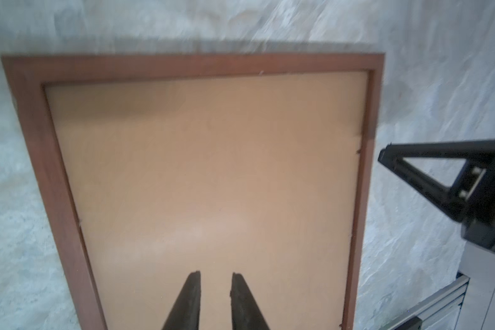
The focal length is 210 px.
Give the distance from the end effector fingertips to the plain light brown backing board at pixel [212, 169]. (Unit: cm) Return JSON. Answer: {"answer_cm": 10.4}
